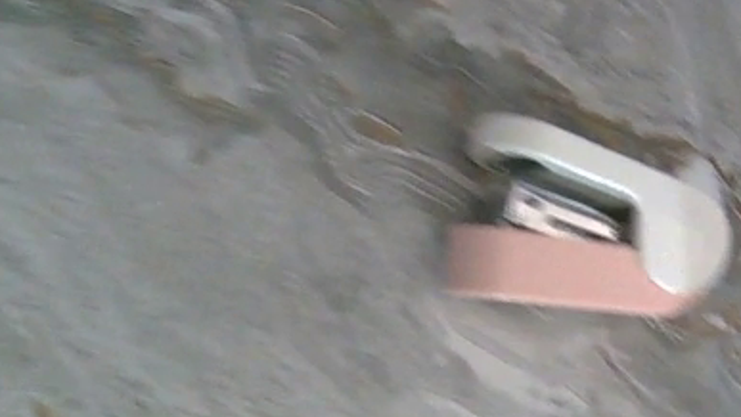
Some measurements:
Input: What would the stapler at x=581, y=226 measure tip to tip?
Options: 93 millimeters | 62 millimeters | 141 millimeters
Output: 62 millimeters
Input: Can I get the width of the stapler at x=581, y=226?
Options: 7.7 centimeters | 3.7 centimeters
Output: 3.7 centimeters
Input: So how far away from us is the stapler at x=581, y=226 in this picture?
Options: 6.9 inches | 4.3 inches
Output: 6.9 inches
